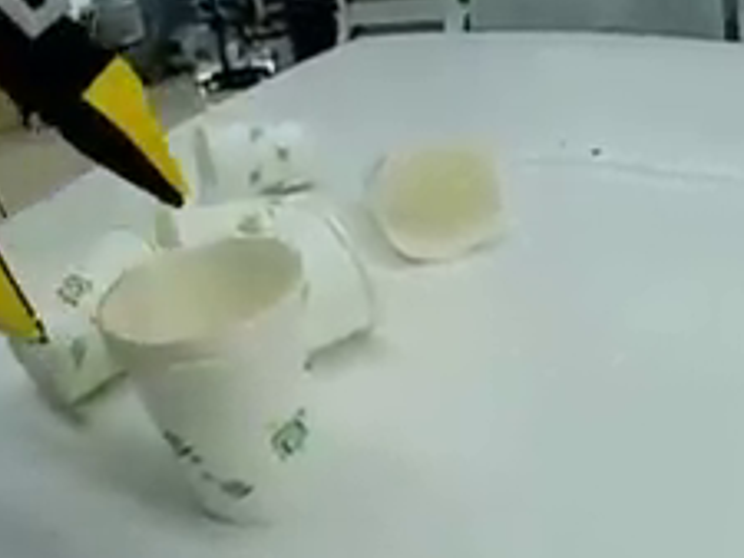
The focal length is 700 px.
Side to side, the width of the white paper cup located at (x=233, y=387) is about 59 mm.
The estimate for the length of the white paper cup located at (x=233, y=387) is 103 mm.
